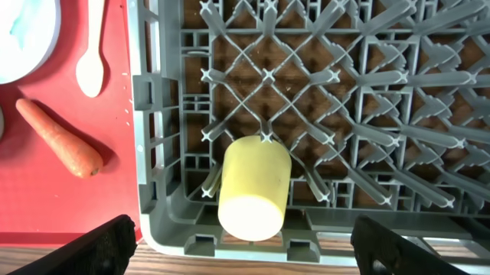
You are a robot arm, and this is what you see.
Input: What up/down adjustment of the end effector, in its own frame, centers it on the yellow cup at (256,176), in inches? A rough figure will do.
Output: 2 in down
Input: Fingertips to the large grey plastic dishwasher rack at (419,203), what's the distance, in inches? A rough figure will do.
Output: 12 in
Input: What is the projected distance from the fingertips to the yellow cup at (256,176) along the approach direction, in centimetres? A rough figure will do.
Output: 11 cm
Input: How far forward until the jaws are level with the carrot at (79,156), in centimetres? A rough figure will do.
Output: 19 cm
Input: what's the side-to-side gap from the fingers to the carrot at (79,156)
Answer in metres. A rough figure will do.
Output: 0.20 m to the left
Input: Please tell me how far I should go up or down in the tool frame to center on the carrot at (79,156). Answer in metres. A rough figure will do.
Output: 0.07 m down
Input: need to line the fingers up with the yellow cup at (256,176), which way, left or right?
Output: right
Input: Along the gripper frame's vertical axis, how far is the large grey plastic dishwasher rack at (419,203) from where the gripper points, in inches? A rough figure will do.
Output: 5 in down
